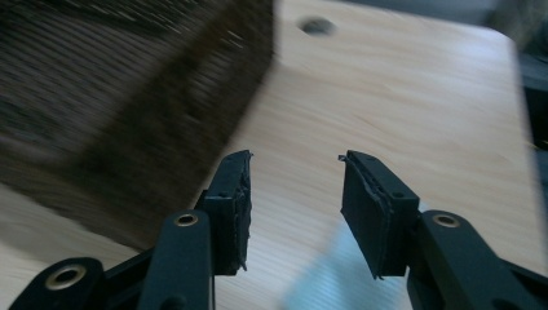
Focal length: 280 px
[request] Verify: pixel (291, 186) has smaller depth from the camera than pixel (129, 195).
(A) No
(B) Yes
[reply] A
[request] How far does pixel (428, 16) lie from the point of view of this shot?
(A) 1.560 m
(B) 4.571 m
(C) 0.912 m
(D) 2.671 m
[reply] A
[request] How much distance separates the camera from pixel (217, 71)?
(A) 0.057 m
(B) 0.111 m
(C) 0.215 m
[reply] C
[request] Is pixel (118, 49) in excess of 0.1 m from the lens?
(A) Yes
(B) No
[reply] A
